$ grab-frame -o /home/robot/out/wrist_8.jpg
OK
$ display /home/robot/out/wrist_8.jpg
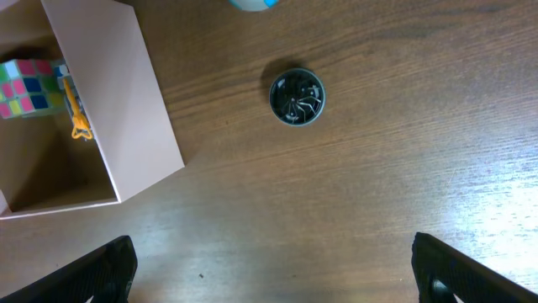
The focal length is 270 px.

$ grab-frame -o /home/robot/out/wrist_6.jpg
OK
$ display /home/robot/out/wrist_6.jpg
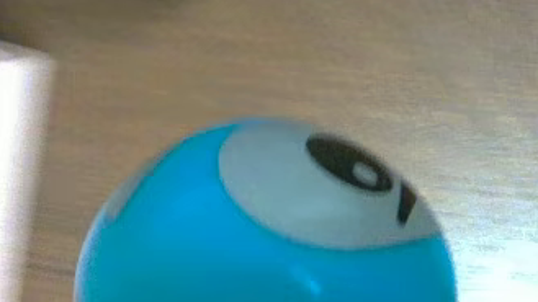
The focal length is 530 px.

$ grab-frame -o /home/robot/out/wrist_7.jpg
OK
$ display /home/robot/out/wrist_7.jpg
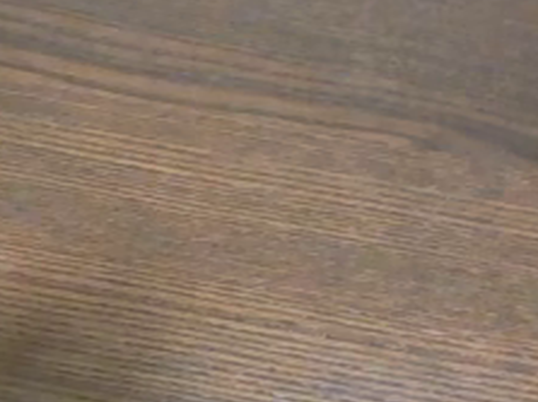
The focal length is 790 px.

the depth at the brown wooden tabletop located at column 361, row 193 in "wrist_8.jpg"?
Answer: The brown wooden tabletop located at column 361, row 193 in "wrist_8.jpg" lies at roughly 28.6 cm from the camera.
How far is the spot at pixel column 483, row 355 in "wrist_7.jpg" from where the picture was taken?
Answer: Relative to the camera, the spot at pixel column 483, row 355 in "wrist_7.jpg" sits at a depth of 23.0 cm.
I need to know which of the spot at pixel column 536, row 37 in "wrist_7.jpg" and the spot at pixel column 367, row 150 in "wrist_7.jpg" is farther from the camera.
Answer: Comparing how far the spot at pixel column 536, row 37 in "wrist_7.jpg" and the spot at pixel column 367, row 150 in "wrist_7.jpg" are from the camera, the farther is the spot at pixel column 536, row 37 in "wrist_7.jpg".
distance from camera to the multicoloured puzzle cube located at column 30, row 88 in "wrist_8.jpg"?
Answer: In camera coordinates, the multicoloured puzzle cube located at column 30, row 88 in "wrist_8.jpg" has a depth of 30.8 cm.
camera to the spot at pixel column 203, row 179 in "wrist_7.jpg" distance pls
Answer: The spot at pixel column 203, row 179 in "wrist_7.jpg" is at a depth of 23.9 cm.
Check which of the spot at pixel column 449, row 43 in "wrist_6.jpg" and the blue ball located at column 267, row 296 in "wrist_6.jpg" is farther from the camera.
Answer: Between the spot at pixel column 449, row 43 in "wrist_6.jpg" and the blue ball located at column 267, row 296 in "wrist_6.jpg", the object deeper in the scene is the spot at pixel column 449, row 43 in "wrist_6.jpg".
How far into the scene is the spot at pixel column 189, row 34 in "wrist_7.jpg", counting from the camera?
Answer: The range from the camera to the spot at pixel column 189, row 34 in "wrist_7.jpg" is 27.2 cm.
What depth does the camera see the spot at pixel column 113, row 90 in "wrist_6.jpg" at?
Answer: The z-distance from the camera to the spot at pixel column 113, row 90 in "wrist_6.jpg" is 18.1 cm.
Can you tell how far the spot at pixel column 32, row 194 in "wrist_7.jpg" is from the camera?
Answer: The spot at pixel column 32, row 194 in "wrist_7.jpg" sits 22.0 cm from the camera.
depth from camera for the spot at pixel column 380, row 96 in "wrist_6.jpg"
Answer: The range from the camera to the spot at pixel column 380, row 96 in "wrist_6.jpg" is 17.6 cm.
